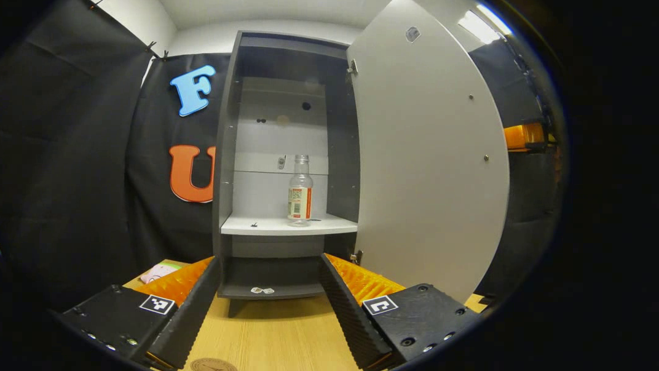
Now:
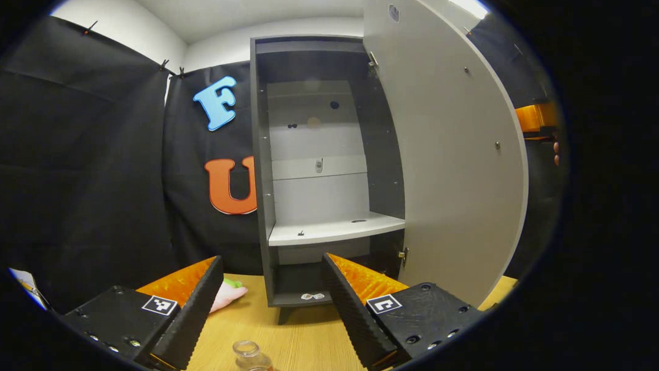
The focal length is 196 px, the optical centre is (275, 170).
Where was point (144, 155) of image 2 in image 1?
[113, 134]
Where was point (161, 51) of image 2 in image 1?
[152, 34]
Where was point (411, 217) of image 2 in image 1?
[364, 221]
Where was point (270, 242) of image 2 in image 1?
[223, 230]
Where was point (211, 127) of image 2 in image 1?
[182, 113]
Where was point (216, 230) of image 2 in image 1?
[172, 216]
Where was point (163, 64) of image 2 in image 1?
[150, 46]
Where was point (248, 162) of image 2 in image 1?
[212, 151]
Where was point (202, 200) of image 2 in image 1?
[162, 185]
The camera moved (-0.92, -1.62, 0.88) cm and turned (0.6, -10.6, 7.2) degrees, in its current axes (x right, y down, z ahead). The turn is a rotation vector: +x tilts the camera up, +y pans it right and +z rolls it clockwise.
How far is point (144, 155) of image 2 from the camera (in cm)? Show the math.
In image 1: (113, 134)
Lens distortion: too large to triangulate
Depth by eye ≈ 78.2 cm
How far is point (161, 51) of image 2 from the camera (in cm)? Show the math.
In image 1: (152, 34)
Lens distortion: too large to triangulate
Depth by eye ≈ 121.8 cm
